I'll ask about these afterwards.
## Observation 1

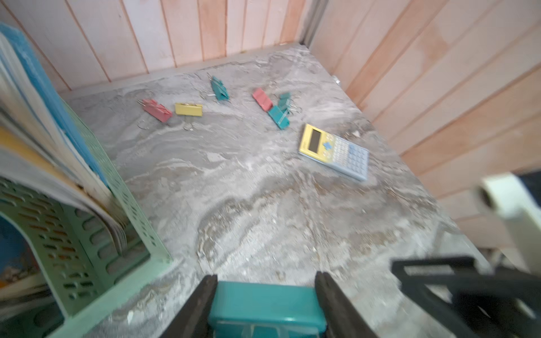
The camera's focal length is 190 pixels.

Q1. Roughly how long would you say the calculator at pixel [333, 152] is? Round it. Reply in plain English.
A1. It's about 17 centimetres long.

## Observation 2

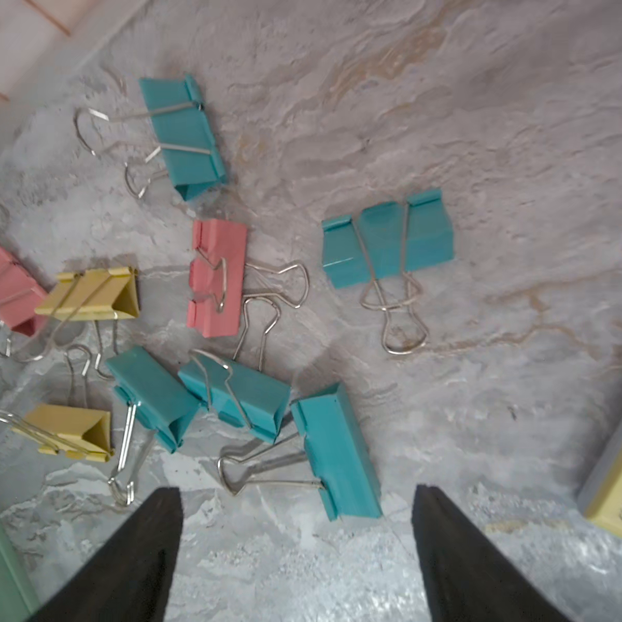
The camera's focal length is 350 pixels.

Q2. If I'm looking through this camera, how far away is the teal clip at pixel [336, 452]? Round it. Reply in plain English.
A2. 15 centimetres from the camera.

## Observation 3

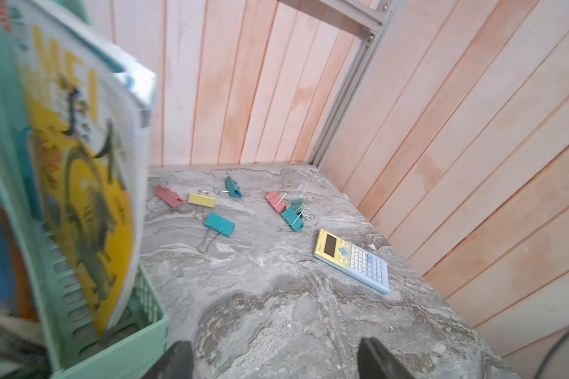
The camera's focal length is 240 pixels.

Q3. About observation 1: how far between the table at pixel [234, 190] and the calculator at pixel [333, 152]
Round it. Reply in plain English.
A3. They're about 23 centimetres apart.

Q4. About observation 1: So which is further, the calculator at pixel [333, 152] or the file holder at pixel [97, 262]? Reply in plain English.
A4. The calculator is the more distant one.

